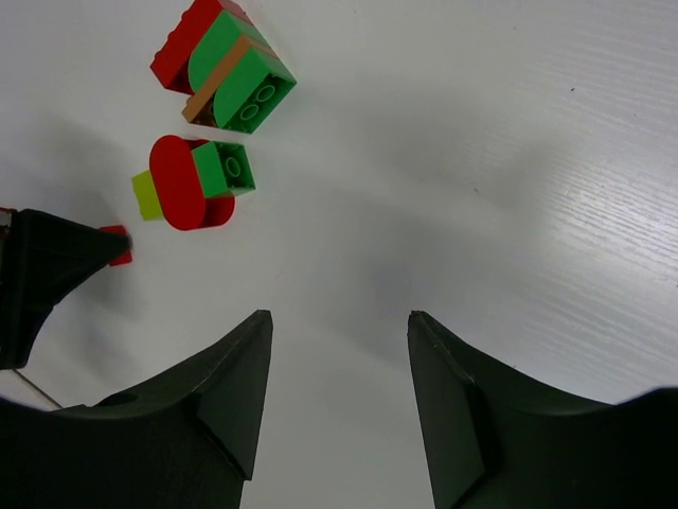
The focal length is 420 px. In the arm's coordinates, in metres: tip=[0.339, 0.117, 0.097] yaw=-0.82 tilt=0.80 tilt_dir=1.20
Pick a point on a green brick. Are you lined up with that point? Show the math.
Green brick: at (225, 172)
Where the gripper would land if lowered vertically: (416, 269)
Error right in the image: about -0.119 m
Error up in the image: about 0.059 m
Image right, in the arm's axes = (cos(yaw), sin(yaw)) = (cos(-0.82), sin(-0.82)) = (0.682, -0.731)
Image up, in the arm's axes = (-sin(yaw), cos(yaw)) = (0.731, 0.682)
Move = error right * image right + error up * image up = -0.119 * (0.682, -0.731) + 0.059 * (0.731, 0.682) = (-0.038, 0.127) m
Target = tip + move = (0.339, 0.117) + (-0.038, 0.127) = (0.301, 0.244) m
Length of the move = sqrt((-0.038)^2 + 0.127^2) = 0.133 m
Lined up (within 0.02 m)? 0.133 >= 0.02, so no
